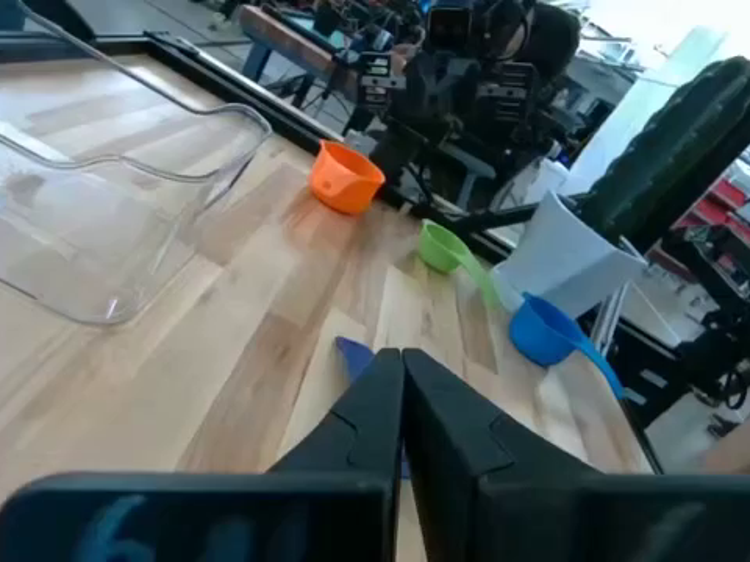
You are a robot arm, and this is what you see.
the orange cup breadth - 8 cm
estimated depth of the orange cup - 56 cm
